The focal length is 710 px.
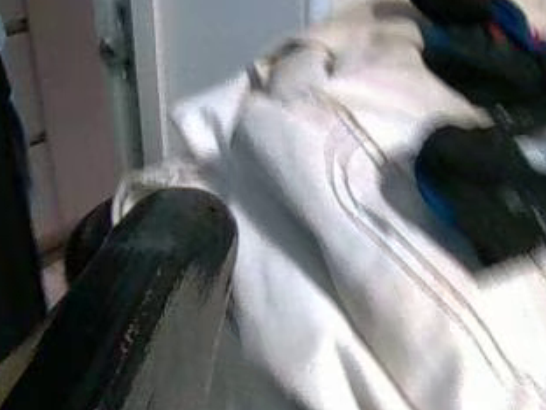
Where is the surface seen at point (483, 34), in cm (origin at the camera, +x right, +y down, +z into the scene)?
(10.0, -8.1, 32.0)

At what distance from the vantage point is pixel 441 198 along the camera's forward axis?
0.218 meters

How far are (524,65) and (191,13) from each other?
0.257 m

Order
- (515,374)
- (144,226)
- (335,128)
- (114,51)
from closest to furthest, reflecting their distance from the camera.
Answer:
(144,226)
(515,374)
(335,128)
(114,51)

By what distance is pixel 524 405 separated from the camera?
0.207 meters

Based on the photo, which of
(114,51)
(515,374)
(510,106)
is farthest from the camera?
(114,51)

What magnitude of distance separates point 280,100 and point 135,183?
94 mm

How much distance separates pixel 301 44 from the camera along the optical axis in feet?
1.085

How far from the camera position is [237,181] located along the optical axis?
0.922 ft

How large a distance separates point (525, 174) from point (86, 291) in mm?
178

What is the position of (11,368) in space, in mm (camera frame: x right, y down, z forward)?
(-23, 14, 67)

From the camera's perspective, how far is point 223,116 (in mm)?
323

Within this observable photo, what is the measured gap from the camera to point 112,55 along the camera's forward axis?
1.769 feet

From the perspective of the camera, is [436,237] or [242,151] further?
[242,151]

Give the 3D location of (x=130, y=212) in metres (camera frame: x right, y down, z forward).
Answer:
(-0.018, 0.001, 0.093)

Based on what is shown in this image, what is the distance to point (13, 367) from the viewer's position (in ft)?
0.222

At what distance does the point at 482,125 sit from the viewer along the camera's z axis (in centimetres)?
23.8

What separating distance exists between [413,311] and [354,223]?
0.113ft

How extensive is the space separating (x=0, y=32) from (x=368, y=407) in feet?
1.371

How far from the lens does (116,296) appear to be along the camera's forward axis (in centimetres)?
7.3

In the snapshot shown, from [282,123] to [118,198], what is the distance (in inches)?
4.52

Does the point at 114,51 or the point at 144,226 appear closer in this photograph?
the point at 144,226

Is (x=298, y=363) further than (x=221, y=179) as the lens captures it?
No
